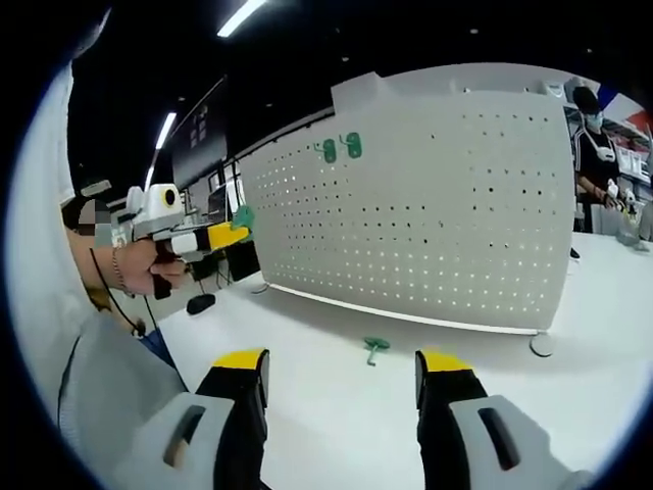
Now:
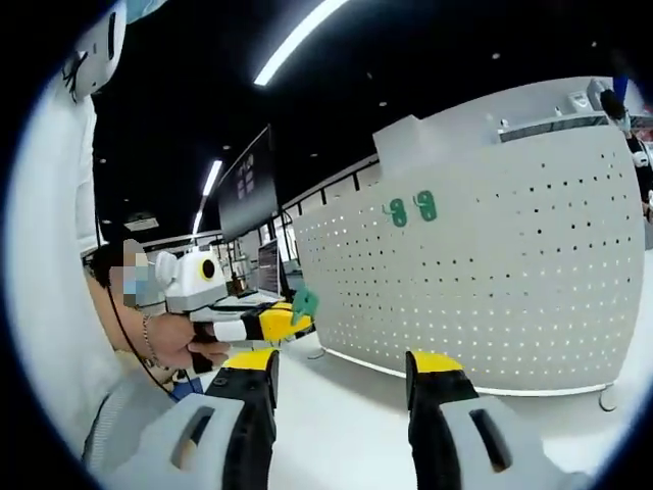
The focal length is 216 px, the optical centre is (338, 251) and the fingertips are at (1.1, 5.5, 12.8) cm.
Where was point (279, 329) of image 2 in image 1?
[222, 237]
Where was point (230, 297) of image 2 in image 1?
[186, 221]
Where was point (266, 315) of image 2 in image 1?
[213, 228]
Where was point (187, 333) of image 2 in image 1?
[150, 255]
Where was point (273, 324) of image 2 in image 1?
[219, 234]
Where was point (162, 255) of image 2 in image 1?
[132, 190]
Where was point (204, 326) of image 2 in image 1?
[164, 243]
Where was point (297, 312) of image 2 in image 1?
[236, 224]
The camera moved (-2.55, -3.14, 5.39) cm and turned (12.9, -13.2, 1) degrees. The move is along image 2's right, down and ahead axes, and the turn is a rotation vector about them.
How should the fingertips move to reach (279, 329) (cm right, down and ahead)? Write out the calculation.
Same point in image 1: (222, 237)
Lens distortion: too large to triangulate
Depth ~ 18.9 cm
Right of the camera ~ -5.6 cm
Down from the camera ~ 7.4 cm
Offset = (right, down, depth) - fingertips = (-5.6, 7.4, 18.9) - (1.1, 5.5, 12.8) = (-6.7, 1.9, 6.1) cm
Between the fingers? no
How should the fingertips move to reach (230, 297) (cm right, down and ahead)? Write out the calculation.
Same point in image 1: (186, 221)
Lens distortion: too large to triangulate
Depth ~ 26.3 cm
Right of the camera ~ -14.8 cm
Down from the camera ~ 6.3 cm
Offset = (right, down, depth) - fingertips = (-14.8, 6.3, 26.3) - (1.1, 5.5, 12.8) = (-15.9, 0.8, 13.5) cm
Between the fingers? no
